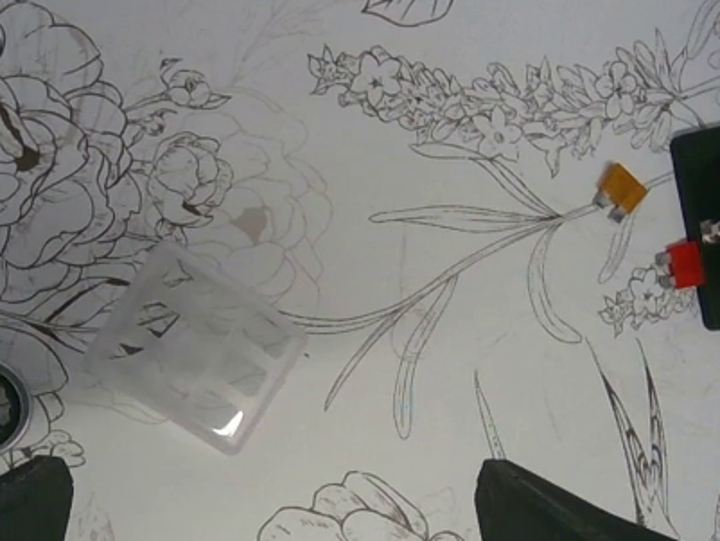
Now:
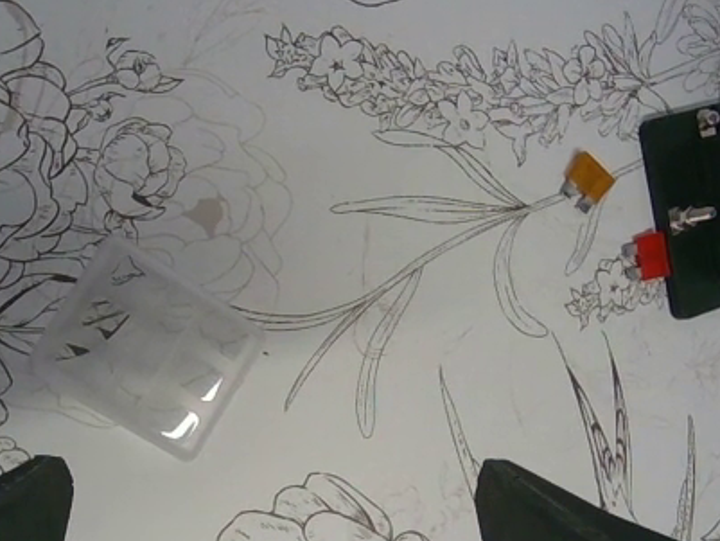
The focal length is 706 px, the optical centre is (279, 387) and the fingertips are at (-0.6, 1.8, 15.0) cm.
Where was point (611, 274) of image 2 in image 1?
[644, 282]
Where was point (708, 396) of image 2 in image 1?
out of view
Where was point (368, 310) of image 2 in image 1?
[406, 315]
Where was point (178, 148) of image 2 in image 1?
[226, 160]
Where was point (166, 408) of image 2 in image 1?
[211, 406]
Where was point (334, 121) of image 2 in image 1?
[373, 135]
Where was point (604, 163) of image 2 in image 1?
[637, 174]
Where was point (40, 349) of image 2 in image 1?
[95, 348]
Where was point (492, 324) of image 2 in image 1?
[527, 330]
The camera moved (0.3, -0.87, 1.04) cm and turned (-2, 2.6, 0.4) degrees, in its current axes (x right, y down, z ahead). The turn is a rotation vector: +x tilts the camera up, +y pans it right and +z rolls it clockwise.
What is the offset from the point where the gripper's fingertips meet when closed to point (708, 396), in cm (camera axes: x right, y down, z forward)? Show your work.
In image 1: out of view, so can't triangulate
Depth by eye ≈ 31.5 cm
Right of the camera ≈ 19.4 cm
Down from the camera ≈ 0.4 cm
Offset = (right, down, depth) − fingertips = (19.4, 0.4, 31.5) − (-0.6, 1.8, 15.0) = (20.0, -1.4, 16.5) cm
Is that point where the fingertips would close? no
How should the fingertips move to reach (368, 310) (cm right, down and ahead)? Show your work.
In image 1: (406, 315)
Lens distortion: small
Corrected for the turn = (406, 315) rotated by (2, -2.6, -0.4) degrees = (373, 290)
Disparity in y = 290 − 310 = -20 px
Pixels from centre = 290 − 387 = -97 px
Depth = (focal length × move down − pixels from centre × move ahead) ÷ disparity = (706 × (-0.87) − (-97) × 1.04) ÷ (-20) = (-614.22 − (-100.88)) ÷ (-20) = -513.34 ÷ (-20) = 25.7 cm
Right of the camera = (x − centre x) × depth ÷ focal length = (368 − 279) × 25.7 ÷ 706 = 3.2 cm
Down from the camera = (y − centre y) × depth ÷ focal length = (310 − 387) × 25.7 ÷ 706 = -2.8 cm
Offset = (right, down, depth) − fingertips = (3.2, -2.8, 25.7) − (-0.6, 1.8, 15.0) = (3.8, -4.6, 10.7) cm
Is that point where the fingertips would close? no
